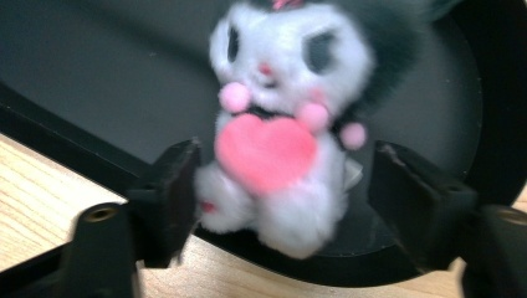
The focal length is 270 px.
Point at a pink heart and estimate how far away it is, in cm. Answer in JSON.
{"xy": [266, 149], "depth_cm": 6.9}
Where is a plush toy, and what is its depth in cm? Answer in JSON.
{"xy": [312, 57], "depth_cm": 7.8}
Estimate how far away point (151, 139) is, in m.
0.13
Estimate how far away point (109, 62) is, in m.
0.13
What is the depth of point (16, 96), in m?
0.13
